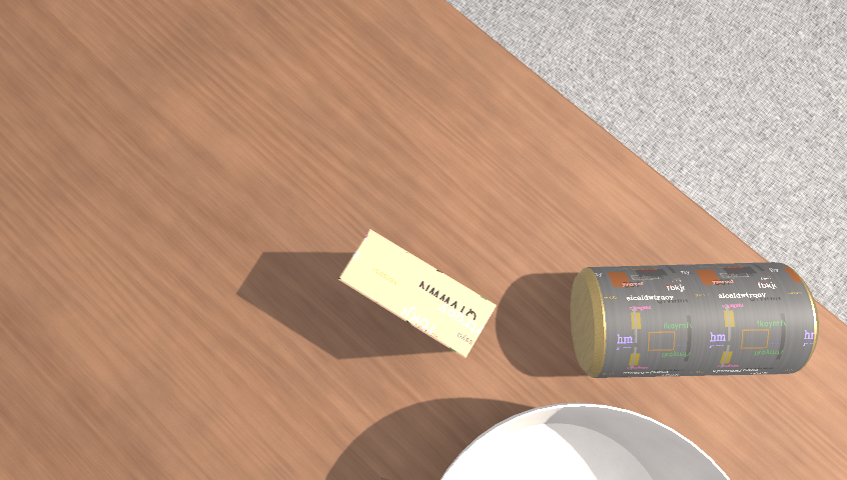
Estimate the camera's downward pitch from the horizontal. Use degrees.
81 deg.
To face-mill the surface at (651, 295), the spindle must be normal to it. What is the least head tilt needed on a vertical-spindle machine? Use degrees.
24 deg.
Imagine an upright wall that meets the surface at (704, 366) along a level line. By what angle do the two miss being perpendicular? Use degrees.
54 deg.
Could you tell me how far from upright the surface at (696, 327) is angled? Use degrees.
82 deg.
